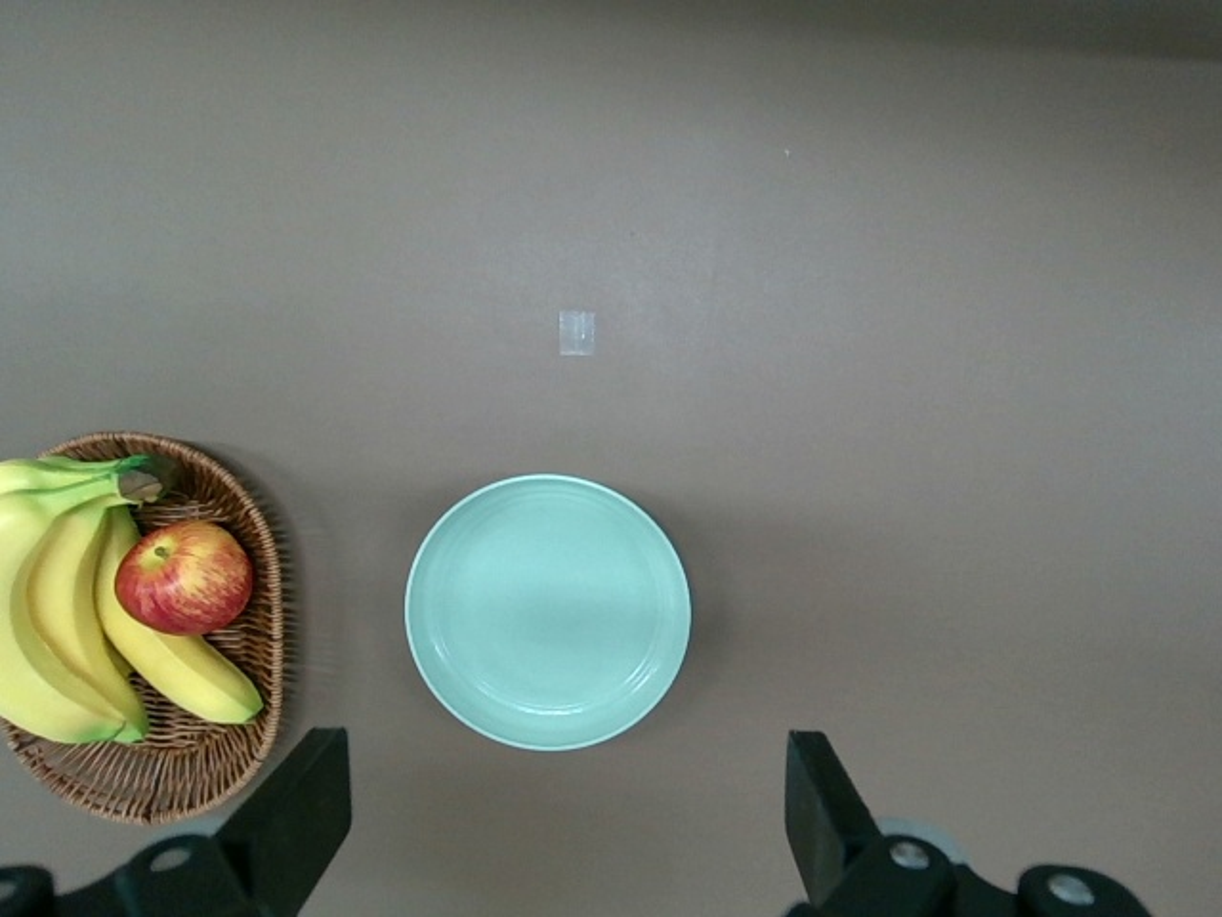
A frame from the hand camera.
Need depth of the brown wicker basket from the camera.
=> 541mm
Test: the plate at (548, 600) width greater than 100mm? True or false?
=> true
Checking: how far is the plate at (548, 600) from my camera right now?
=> 529mm
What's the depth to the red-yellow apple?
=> 463mm
